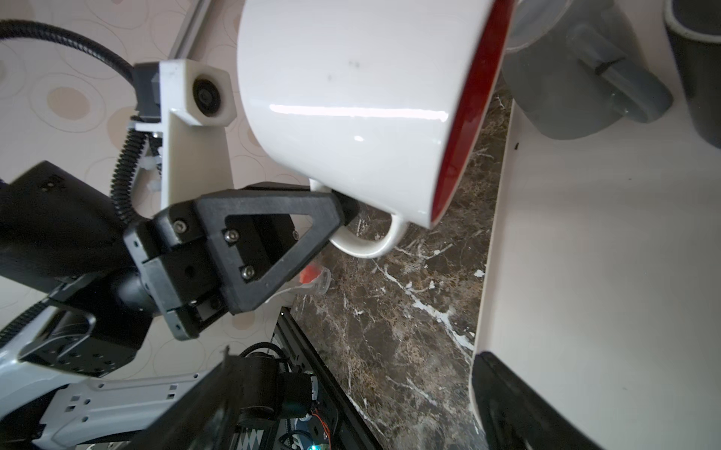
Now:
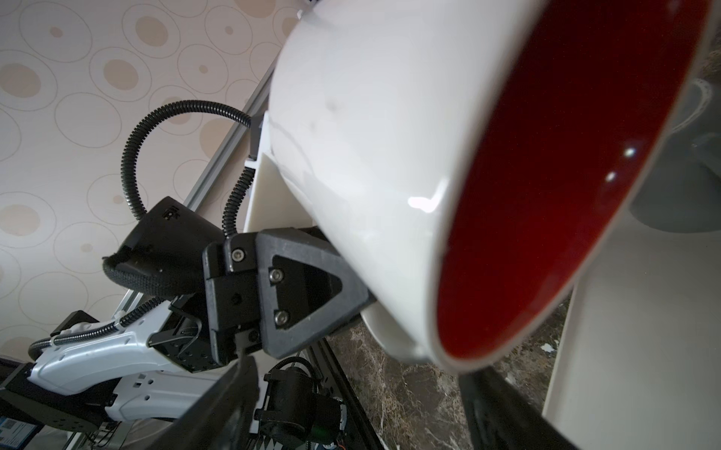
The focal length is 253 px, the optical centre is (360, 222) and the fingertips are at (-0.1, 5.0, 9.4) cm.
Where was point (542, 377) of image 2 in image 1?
[476, 301]
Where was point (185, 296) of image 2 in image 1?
[72, 285]
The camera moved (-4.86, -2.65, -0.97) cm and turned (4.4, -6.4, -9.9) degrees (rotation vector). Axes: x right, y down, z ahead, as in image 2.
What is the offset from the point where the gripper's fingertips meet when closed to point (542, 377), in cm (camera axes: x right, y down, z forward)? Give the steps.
Match in image 1: (476, 301)
Lens distortion: small
With the camera's turn undone = (476, 301) rotated by (-4.4, 6.4, 9.9) degrees = (498, 352)
Disparity in x = 498 - 542 = -44 px
Pixels from centre = 498 - 360 = 138 px
Depth = (focal length × move right - pixels from centre × move ahead) / disparity = (253 × (-4.86) - 138 × (-0.97)) / (-44) = (-1229.58 - (-133.86)) / (-44) = -1095.72 / (-44) = 24.9 cm
Right of the camera ≈ 17.9 cm
Down from the camera ≈ 14.4 cm
From the fingertips = (right, down, depth) - fingertips = (17.9, 14.4, 24.9) - (-0.1, 5.0, 9.4) = (18.0, 9.4, 15.5) cm
If I closed now, would that point be between the fingertips? no
